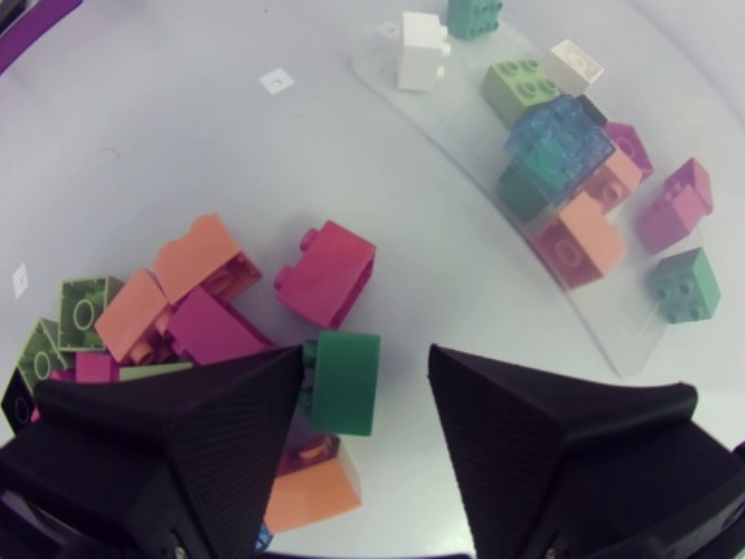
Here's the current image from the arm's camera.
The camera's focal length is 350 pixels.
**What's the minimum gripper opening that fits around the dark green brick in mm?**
19 millimetres.

